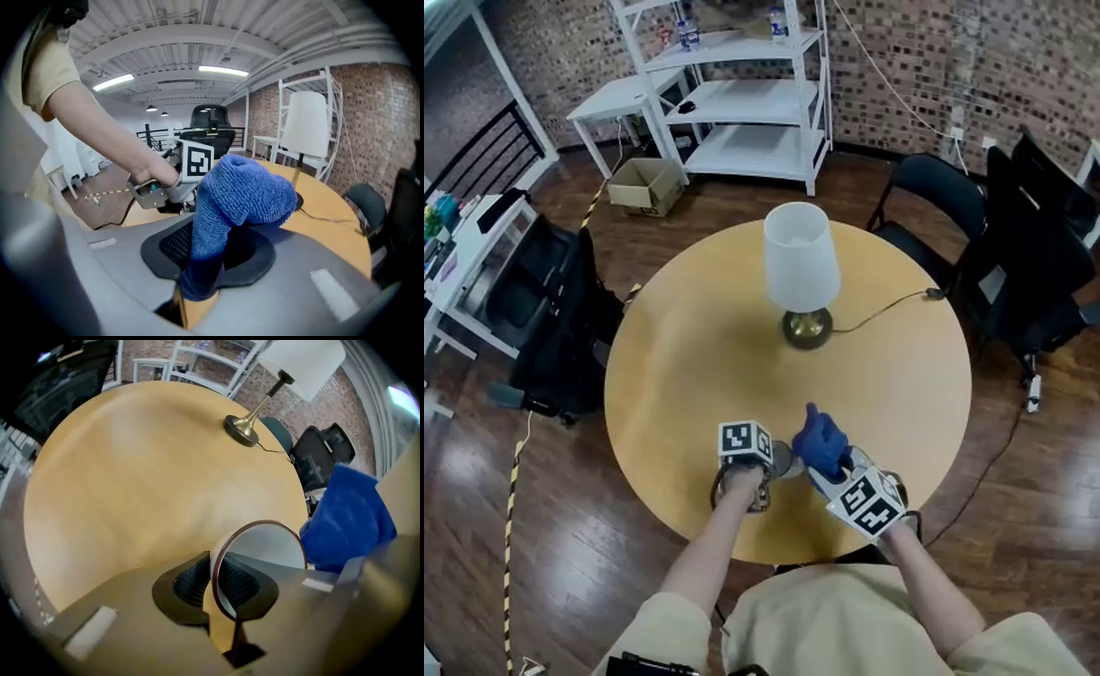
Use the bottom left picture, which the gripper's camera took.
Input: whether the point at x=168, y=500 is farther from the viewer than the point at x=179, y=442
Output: no
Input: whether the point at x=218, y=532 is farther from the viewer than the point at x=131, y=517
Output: yes
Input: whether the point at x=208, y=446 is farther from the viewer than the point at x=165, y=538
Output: yes
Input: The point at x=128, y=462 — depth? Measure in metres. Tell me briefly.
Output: 0.124 m or so.
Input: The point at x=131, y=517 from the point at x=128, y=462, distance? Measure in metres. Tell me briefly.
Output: Straight line: 0.091 m.
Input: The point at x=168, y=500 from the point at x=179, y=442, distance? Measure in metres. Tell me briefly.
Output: About 0.126 m.
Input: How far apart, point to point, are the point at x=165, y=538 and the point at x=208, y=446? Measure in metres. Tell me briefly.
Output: I get 0.201 m.
